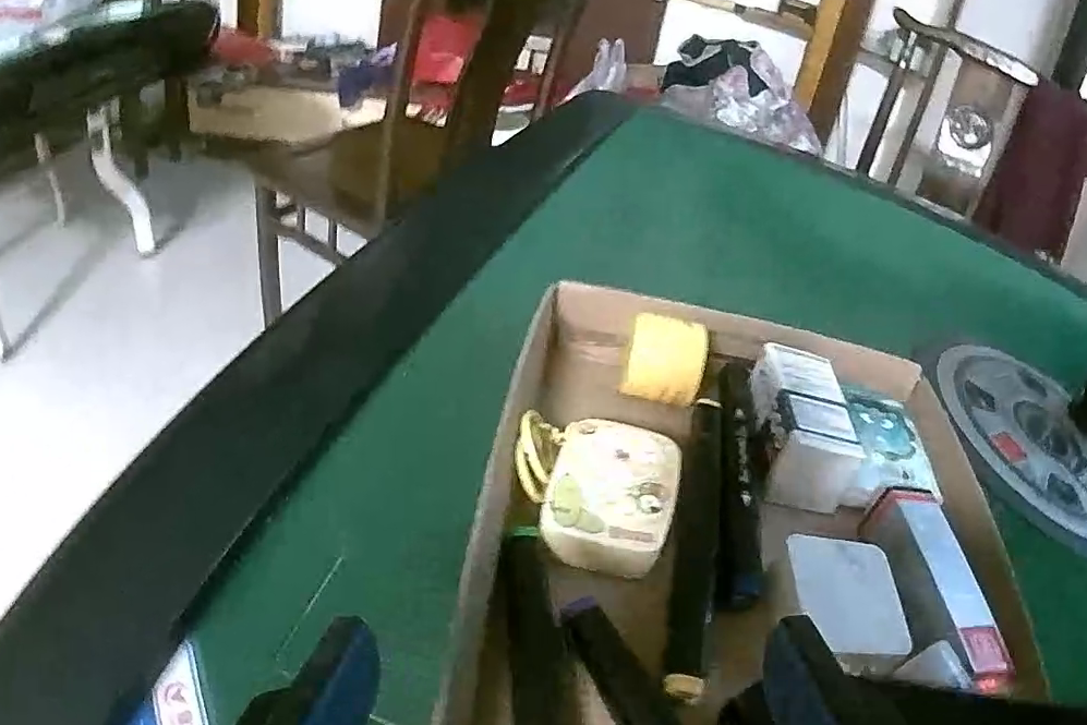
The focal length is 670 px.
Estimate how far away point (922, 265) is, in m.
0.524
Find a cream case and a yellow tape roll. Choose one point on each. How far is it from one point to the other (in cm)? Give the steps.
Cream case: at (612, 495), depth: about 23.2 cm
Yellow tape roll: at (668, 357), depth: about 28.0 cm
Gap in the image plane: about 6.2 cm
Depth gap = 28.0 - 23.2 = 4.8 cm
Distance = sqrt(gap in the image plane^2 + depth gap^2) = sqrt(6.2^2 + 4.8^2) = 7.8 cm
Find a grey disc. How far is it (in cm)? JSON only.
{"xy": [1040, 461], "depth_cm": 34.3}
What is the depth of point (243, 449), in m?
0.241
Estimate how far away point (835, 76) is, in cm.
175.9
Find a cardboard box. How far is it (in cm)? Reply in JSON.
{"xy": [468, 580], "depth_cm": 18.1}
